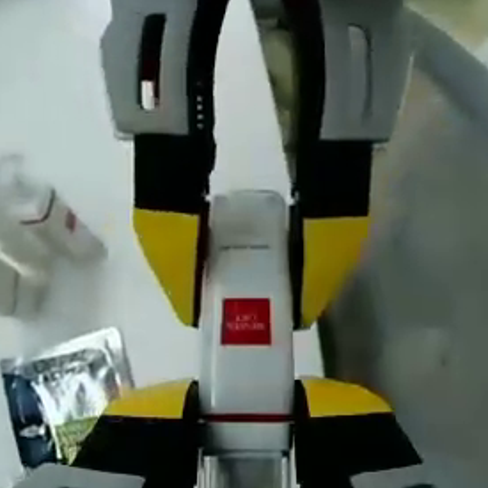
From the lens, the small red square label seen at x=245, y=316 is about 11.3 cm away.
The span of the small red square label seen at x=245, y=316 from edge to edge is 1.5 cm.
